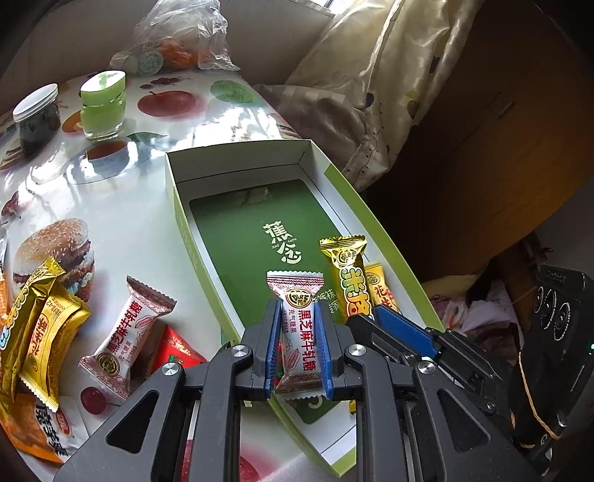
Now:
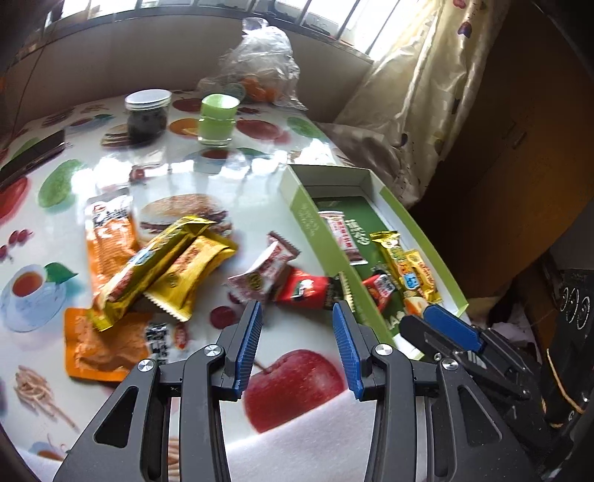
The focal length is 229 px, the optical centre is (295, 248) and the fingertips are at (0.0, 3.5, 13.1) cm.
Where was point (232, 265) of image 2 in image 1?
[92, 329]
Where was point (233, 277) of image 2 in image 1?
[85, 357]
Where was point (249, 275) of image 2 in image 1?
[98, 358]
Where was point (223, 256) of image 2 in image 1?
[73, 324]
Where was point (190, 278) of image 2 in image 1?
[43, 362]
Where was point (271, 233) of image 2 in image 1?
[128, 279]
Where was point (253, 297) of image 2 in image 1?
[113, 384]
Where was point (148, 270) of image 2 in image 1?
[11, 352]
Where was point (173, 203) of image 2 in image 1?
[40, 240]
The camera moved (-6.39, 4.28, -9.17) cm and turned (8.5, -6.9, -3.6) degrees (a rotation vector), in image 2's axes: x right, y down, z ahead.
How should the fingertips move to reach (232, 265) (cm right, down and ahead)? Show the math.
Same point in image 1: (92, 329)
Lens distortion: too large to triangulate
Estimated depth ≈ 19.2 cm
Right of the camera = (x - centre x) · depth / focal length = (232 - 295) · 19.2 / 229 = -5.3 cm
Down from the camera = (y - centre y) · depth / focal length = (265 - 248) · 19.2 / 229 = 1.4 cm
Offset = (right, down, depth) - fingertips = (-5.3, 1.4, 19.2) - (0.0, 3.5, 13.1) = (-5.3, -2.1, 6.1) cm
If I closed now, would that point be between the fingertips? no
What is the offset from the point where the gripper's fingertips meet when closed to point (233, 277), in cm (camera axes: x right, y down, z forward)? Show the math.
Same point in image 1: (85, 357)
Lens distortion: too large to triangulate
Estimated depth ≈ 16.9 cm
Right of the camera = (x - centre x) · depth / focal length = (233 - 295) · 16.9 / 229 = -4.6 cm
Down from the camera = (y - centre y) · depth / focal length = (277 - 248) · 16.9 / 229 = 2.1 cm
Offset = (right, down, depth) - fingertips = (-4.6, 2.1, 16.9) - (0.0, 3.5, 13.1) = (-4.6, -1.4, 3.8) cm
If I closed now, would that point be between the fingertips? no
